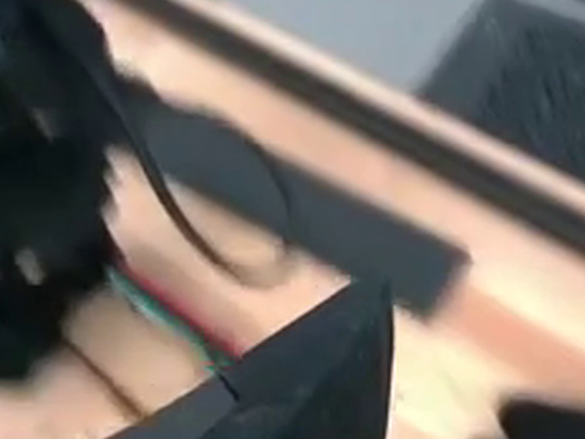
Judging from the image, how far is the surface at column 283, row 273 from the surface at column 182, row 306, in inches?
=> Approx. 2.5 inches
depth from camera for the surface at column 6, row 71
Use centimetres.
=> Approx. 37.6 centimetres
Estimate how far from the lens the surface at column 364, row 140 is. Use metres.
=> Approx. 0.566 metres
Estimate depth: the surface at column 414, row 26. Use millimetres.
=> Approx. 1751 millimetres
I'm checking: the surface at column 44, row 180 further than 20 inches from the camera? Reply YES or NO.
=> NO
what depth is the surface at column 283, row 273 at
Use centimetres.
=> Approx. 53.2 centimetres
